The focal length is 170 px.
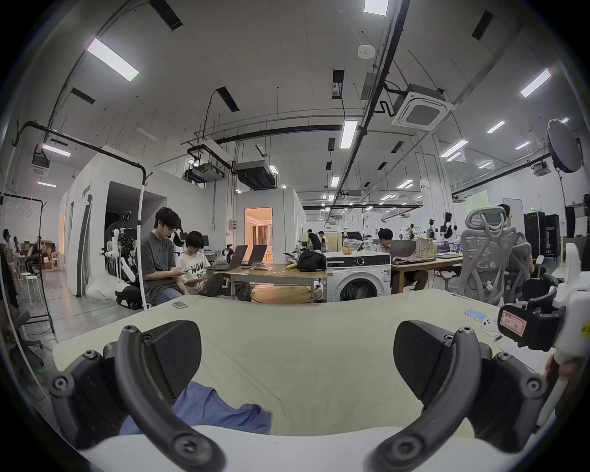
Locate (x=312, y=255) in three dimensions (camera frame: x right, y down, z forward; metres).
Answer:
(0.139, 0.158, 1.448)

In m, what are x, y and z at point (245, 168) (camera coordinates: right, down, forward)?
(-1.563, -2.129, 5.075)

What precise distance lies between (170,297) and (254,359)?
1092mm

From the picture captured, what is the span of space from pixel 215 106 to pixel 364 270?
6.076m

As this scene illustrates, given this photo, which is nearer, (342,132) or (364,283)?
(364,283)

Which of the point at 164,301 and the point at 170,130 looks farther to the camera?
the point at 170,130

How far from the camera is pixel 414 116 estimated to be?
2.297 m

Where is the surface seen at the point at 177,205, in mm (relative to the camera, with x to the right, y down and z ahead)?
(-3568, -955, 4495)

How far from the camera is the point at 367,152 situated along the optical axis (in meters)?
6.940

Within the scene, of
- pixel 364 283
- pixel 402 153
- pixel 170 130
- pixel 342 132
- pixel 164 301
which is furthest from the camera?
pixel 402 153

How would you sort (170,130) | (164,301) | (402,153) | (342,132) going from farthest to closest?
(402,153) > (170,130) > (342,132) > (164,301)

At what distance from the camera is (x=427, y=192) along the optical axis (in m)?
5.292

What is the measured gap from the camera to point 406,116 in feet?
7.769

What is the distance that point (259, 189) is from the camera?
6576 millimetres

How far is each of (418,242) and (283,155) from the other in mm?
6848

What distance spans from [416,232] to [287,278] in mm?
6205

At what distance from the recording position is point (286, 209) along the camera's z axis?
651.8 centimetres

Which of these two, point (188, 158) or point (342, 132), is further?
point (188, 158)

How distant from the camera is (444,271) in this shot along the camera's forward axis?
4.000 feet

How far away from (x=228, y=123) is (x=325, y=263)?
5.933 meters

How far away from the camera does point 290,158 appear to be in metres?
7.230

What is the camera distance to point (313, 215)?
26.793 ft

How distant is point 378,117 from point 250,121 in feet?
14.303
